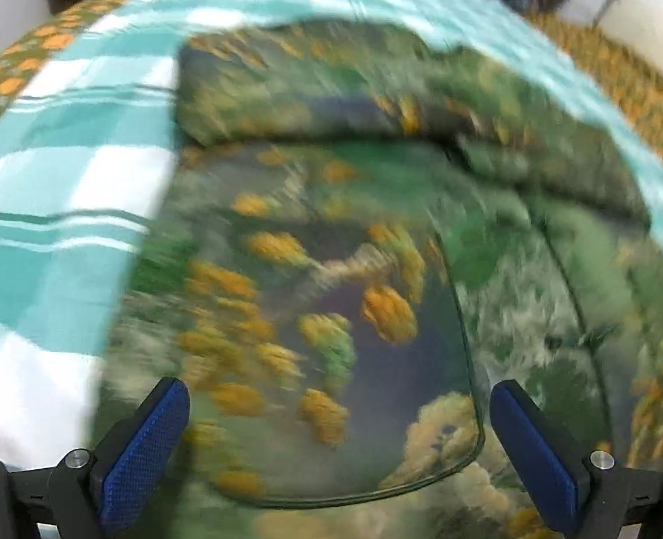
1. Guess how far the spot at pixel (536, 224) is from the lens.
Approx. 23.7 centimeters.
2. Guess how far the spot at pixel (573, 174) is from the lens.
Approx. 27.6 centimeters.
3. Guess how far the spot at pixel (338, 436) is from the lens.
Approx. 13.4 centimeters.
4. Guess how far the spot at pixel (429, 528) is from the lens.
Approx. 11.8 centimeters.
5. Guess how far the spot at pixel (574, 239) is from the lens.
Approx. 22.8 centimeters.
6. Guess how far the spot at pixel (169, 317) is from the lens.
Approx. 15.1 centimeters.
